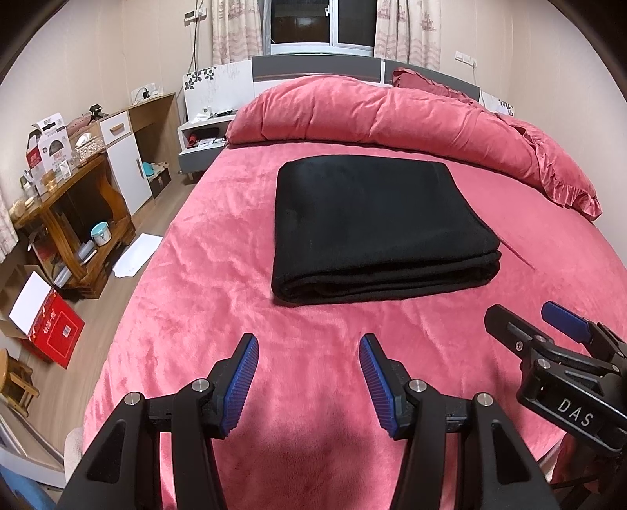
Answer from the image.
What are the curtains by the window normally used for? Blocking light and giving privacy
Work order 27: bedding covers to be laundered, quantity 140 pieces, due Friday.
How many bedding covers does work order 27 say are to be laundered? Work order 27 lists 140 pieces.
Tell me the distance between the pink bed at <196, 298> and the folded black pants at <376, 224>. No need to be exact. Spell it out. twenty-three centimetres
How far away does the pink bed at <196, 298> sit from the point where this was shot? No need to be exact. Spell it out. twenty-seven centimetres
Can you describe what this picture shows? A folded black cloth lies on a bed with pink bedding in a bedroom, with black gripper jaws with blue pads in the foreground and a cluttered wooden table to the left.
